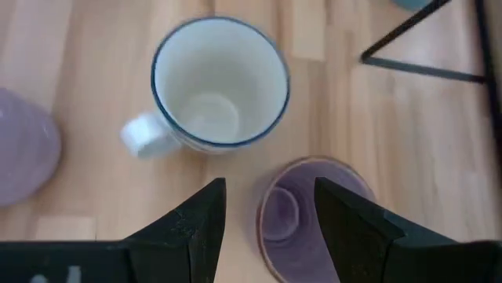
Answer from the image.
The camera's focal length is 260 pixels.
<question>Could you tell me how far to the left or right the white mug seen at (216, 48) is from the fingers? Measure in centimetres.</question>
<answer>3 cm left</answer>
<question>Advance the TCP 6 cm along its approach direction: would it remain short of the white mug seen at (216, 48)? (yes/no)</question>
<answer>Yes</answer>
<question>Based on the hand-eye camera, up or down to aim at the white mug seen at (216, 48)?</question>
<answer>Up</answer>
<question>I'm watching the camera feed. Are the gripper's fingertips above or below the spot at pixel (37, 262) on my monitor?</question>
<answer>Above</answer>
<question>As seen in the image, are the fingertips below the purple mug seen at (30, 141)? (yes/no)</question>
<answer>Yes</answer>
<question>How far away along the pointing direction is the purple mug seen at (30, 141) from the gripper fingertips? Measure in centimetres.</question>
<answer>Around 7 cm</answer>
